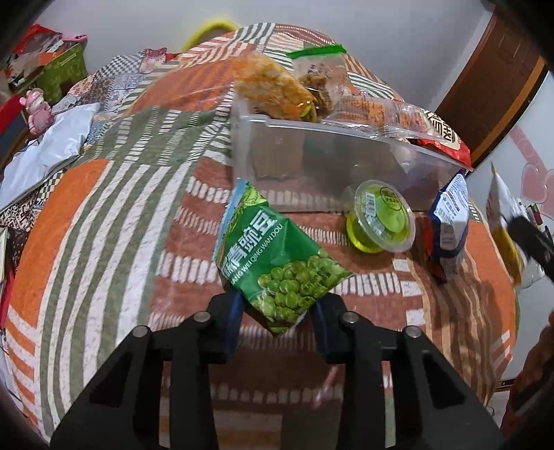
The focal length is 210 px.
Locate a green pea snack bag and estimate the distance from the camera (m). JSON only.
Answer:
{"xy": [273, 256], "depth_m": 0.097}

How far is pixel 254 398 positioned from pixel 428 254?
18.0 centimetres

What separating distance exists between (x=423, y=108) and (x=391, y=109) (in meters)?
2.406

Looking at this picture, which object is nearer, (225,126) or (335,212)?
(335,212)

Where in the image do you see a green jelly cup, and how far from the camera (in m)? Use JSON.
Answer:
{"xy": [381, 215], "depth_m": 0.137}

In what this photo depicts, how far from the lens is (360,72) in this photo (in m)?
0.412

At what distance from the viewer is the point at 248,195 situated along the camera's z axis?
111 millimetres

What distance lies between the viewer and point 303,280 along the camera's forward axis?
9.1cm

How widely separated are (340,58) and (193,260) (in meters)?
0.190

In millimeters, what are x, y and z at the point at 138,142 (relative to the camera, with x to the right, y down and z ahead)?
(-157, -91, 189)

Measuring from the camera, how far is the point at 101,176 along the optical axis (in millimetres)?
157

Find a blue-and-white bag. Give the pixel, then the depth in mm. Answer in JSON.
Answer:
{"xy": [450, 222], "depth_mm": 132}

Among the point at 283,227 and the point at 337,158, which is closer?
the point at 283,227

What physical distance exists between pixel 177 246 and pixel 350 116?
0.481ft

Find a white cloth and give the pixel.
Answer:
[45,149]

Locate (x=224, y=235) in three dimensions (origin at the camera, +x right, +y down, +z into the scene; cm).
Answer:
(-2.9, 0.6, 11.3)

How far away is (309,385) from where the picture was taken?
0.093m

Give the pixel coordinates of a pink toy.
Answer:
(34, 107)

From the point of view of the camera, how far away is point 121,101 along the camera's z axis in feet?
1.701

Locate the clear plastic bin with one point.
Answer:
(311, 156)

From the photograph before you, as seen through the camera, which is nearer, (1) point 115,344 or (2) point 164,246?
(1) point 115,344

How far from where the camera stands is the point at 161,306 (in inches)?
4.27

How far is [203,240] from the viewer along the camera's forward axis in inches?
5.57
